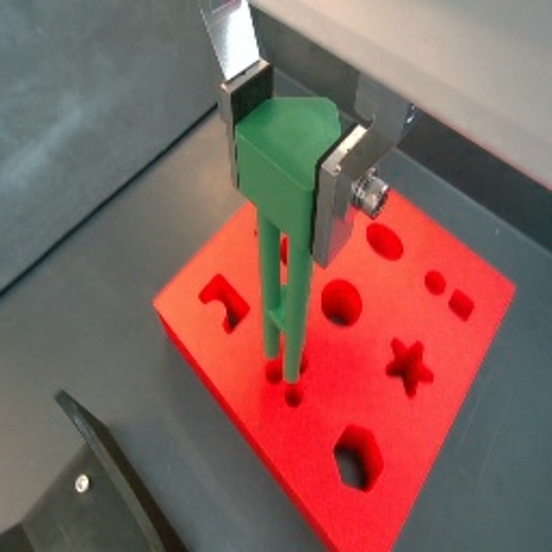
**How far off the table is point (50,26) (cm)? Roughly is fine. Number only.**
10

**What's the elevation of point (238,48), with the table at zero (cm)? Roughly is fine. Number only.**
23

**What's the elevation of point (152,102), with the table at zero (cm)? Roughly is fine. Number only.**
3

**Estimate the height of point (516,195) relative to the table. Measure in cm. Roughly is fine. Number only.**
3

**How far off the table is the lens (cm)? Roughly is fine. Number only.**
30

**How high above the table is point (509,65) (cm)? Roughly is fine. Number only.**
27

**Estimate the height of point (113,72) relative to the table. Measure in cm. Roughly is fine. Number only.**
6

